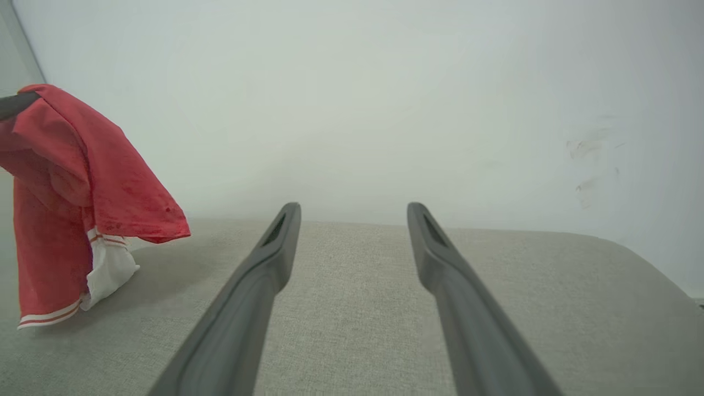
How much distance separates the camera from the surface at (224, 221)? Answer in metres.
Approximately 0.579 m.

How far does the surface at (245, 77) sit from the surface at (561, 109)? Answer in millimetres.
Approximately 683 mm.

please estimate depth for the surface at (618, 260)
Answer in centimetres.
Approximately 37.8 cm.

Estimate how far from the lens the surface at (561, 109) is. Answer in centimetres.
Approximately 52.0 cm.

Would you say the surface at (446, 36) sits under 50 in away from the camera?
Yes.

